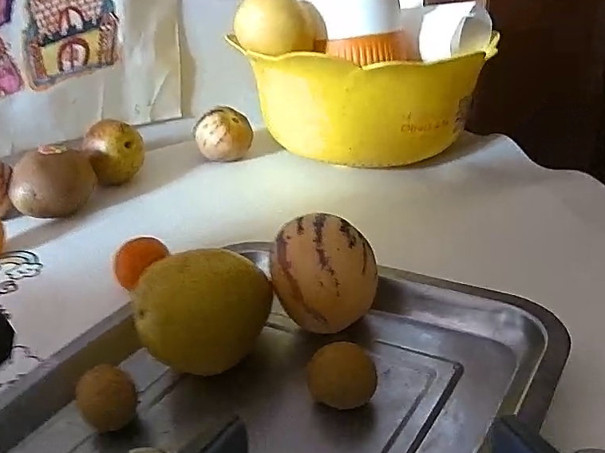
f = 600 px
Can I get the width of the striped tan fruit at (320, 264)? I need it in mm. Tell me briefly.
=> Maybe 48 mm.
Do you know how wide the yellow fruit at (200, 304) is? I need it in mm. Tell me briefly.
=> Approximately 57 mm.
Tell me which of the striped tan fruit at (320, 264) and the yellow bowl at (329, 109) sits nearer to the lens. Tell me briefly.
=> That would be the striped tan fruit.
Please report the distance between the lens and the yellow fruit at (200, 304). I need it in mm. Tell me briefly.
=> 237 mm from the camera.
